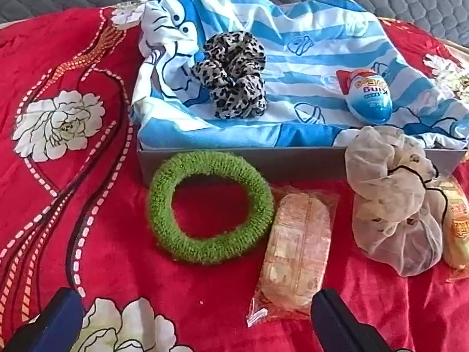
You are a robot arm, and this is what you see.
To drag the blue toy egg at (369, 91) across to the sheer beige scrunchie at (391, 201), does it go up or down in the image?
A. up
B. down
B
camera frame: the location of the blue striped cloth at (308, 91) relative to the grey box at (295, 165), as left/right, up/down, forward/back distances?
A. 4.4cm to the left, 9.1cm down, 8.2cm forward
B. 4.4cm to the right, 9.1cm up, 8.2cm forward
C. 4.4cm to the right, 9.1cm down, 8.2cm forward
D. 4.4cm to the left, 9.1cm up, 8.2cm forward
B
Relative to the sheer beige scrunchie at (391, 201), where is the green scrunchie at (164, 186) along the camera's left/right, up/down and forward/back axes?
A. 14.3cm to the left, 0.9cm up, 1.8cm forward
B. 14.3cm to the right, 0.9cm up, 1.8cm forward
A
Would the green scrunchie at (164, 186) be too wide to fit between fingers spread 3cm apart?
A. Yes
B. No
A
